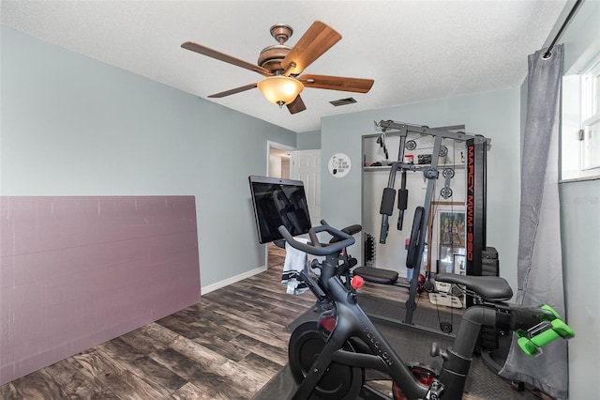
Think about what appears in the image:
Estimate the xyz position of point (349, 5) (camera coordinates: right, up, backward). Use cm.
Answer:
(31, 124, -164)

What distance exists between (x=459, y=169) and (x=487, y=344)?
2.33 metres

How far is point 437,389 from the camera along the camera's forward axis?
1.20 meters

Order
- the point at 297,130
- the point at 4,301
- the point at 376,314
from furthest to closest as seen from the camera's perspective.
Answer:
the point at 297,130 → the point at 376,314 → the point at 4,301

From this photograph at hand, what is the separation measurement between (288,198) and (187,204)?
1.73 m

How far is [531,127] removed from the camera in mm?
1734

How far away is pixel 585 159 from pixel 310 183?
3611 mm

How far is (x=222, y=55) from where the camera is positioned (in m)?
1.47

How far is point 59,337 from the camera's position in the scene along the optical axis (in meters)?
2.07

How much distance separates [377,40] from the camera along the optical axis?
2.04 metres

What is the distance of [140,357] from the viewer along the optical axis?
82.2 inches

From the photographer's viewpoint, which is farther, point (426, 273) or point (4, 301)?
point (426, 273)

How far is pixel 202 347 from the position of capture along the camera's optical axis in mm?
2215

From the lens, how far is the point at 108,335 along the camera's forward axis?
2332 millimetres

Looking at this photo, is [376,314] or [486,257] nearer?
[486,257]

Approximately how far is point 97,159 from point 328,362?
2.62m

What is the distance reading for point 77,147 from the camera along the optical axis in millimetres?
2293

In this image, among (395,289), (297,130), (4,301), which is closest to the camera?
(4,301)

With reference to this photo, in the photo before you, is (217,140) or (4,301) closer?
(4,301)

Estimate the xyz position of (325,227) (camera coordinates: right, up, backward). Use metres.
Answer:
(0.16, -0.17, -1.58)

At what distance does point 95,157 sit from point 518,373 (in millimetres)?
3771

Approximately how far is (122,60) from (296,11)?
5.82ft

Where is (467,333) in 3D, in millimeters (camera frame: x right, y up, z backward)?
(732, -584, -1131)
